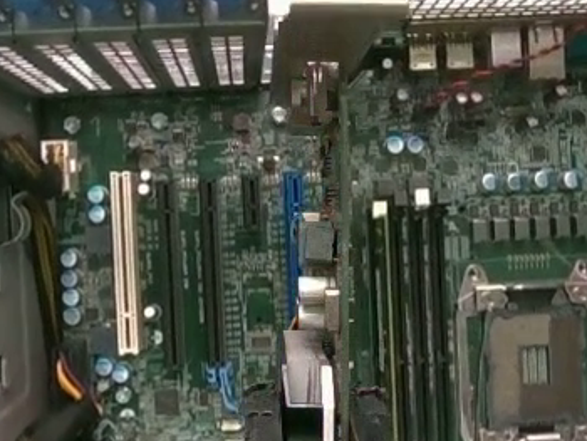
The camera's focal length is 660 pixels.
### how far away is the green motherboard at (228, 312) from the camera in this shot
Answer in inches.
13 in.

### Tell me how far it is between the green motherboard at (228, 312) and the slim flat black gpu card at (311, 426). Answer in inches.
7 in.

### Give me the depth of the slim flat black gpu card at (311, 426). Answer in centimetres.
14 cm.

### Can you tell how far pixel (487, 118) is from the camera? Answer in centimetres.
33 cm.

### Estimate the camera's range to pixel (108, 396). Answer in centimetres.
32 cm.

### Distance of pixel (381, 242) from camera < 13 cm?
No.

